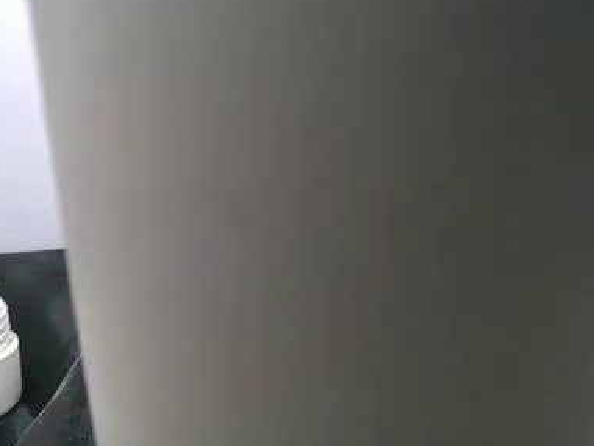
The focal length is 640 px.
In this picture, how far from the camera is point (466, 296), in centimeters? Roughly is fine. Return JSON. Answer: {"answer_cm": 5}
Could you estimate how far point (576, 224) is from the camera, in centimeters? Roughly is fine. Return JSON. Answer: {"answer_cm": 5}
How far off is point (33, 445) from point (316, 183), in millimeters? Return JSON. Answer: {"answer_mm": 44}
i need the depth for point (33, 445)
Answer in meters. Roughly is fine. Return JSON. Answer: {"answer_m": 0.06}
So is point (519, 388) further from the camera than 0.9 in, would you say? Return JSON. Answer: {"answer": true}
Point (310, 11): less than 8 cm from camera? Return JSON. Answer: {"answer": true}
